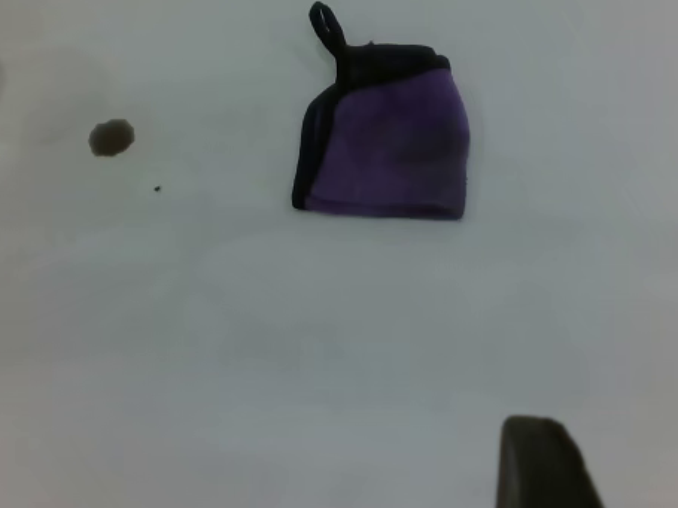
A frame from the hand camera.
depth to the point at x=154, y=182: 0.59 meters
the point at x=18, y=484 depth: 0.49 meters
the point at x=321, y=45 camera range: 0.64 meters
the point at x=344, y=298 depth (from camera): 0.54 meters
depth reading for the point at x=173, y=328: 0.53 meters
